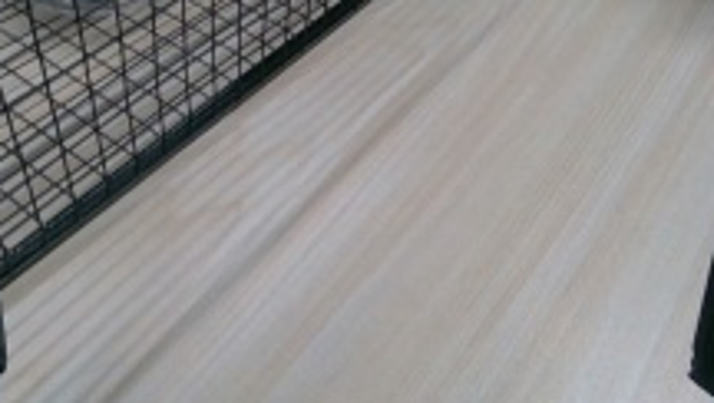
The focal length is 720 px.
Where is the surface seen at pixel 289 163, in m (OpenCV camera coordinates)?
(-0.025, -0.014, 0.257)

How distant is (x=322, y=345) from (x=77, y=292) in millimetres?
75

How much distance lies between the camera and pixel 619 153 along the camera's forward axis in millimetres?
284

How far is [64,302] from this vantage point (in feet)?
0.681

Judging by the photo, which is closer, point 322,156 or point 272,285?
point 272,285

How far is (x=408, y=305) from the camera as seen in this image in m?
0.226

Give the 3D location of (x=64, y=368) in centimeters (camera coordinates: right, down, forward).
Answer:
(-8.2, 4.7, 19.5)

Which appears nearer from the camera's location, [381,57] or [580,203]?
[580,203]

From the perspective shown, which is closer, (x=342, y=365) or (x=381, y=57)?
(x=342, y=365)

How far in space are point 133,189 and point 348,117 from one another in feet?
0.285

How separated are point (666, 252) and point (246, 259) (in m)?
0.143

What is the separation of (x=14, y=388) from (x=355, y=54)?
0.185m

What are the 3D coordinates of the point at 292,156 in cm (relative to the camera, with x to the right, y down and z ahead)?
(-2.4, -1.6, 25.9)

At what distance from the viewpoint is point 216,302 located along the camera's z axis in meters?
0.216

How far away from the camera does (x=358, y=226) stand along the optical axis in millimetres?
243

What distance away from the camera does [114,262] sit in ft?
0.719

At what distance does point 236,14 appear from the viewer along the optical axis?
30.4 centimetres

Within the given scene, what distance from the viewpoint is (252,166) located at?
9.98 inches

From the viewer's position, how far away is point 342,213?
0.807ft

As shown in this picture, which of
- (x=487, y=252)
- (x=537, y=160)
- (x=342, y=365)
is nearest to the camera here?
(x=342, y=365)

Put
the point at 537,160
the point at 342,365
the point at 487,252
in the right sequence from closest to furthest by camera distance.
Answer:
the point at 342,365, the point at 487,252, the point at 537,160

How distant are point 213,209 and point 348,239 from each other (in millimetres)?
46

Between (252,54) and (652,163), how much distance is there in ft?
0.527
